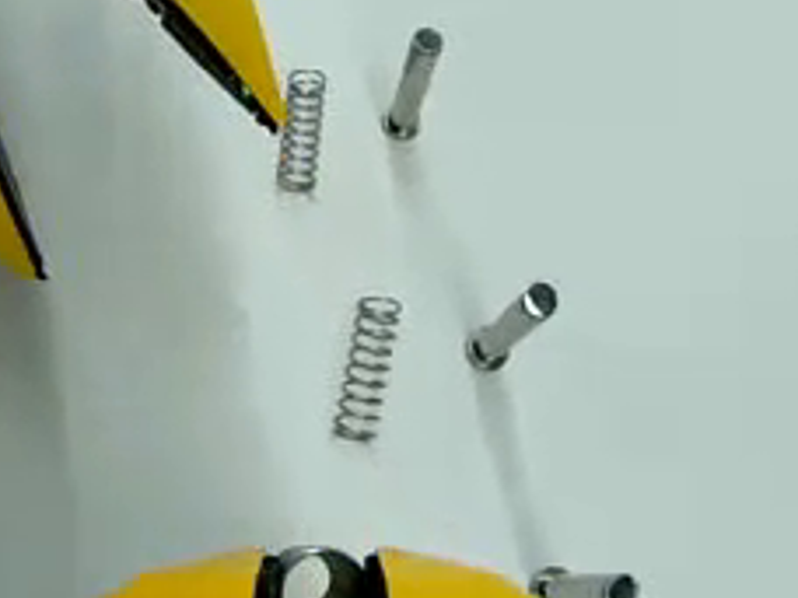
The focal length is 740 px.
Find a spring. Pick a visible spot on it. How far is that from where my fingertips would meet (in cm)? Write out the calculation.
Where the fingertips would meet: at (342, 544), depth ≈ 12.5 cm
Spring: at (365, 375), depth ≈ 26.1 cm
Forward = object depth - fingertip depth = 26.1 - 12.5 = 13.6 cm
Right of the fingertips ≈ 1.2 cm
Down from the fingertips ≈ -0.1 cm
Distance = sqrt(forward^2 + right^2 + down^2) = sqrt(13.6^2 + 1.2^2 + (-0.1)^2) = 13.7 cm
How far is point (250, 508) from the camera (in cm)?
23.7
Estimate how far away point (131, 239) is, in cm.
27.8
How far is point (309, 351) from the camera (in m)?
0.264
